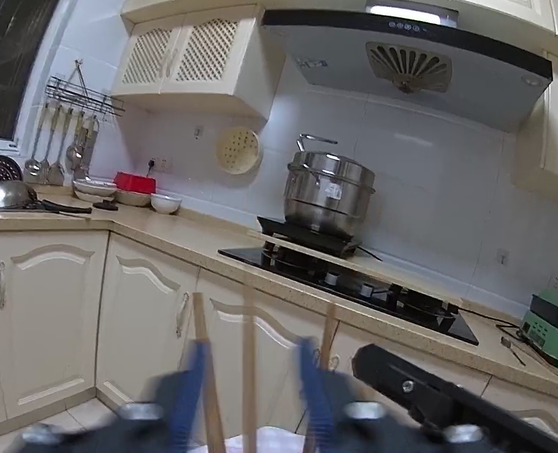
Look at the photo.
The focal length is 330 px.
**Where along the depth axis is pixel <240, 251>, counting from the camera, in m?**
1.04 meters.

**What's nearer the camera in this picture, pixel <330, 108> or pixel <12, 218>?**
Pixel <12, 218>.

**What is the depth value of pixel <217, 80>, in m?**
1.21 meters.

**Which of pixel <157, 69> and pixel <496, 127> is the camera farther from?**
Pixel <157, 69>.

**What's the z-distance of pixel <208, 22> from the camera, in m?**
1.24 meters.

**what is distance between pixel <208, 22> and pixel <12, 218>
Answer in m.**
1.11 meters.

